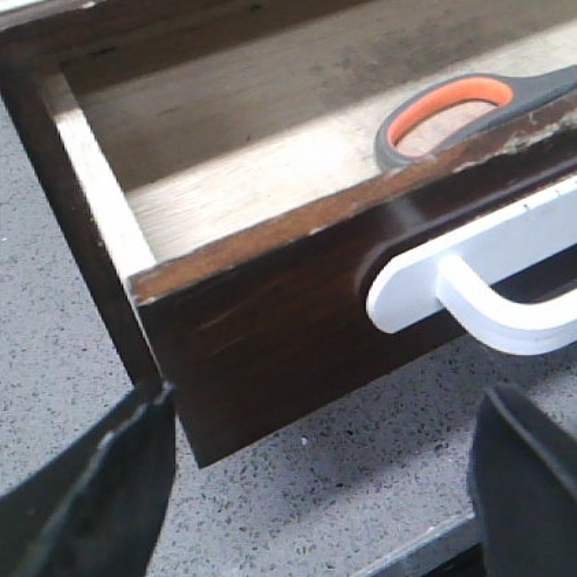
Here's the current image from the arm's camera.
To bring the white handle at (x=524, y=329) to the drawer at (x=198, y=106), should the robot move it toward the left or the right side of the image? Left
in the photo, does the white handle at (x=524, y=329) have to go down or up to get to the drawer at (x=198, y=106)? Up
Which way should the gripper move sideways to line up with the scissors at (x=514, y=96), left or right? Right
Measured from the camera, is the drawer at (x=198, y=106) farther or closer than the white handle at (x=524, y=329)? Farther
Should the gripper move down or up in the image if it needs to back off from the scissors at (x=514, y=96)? Down
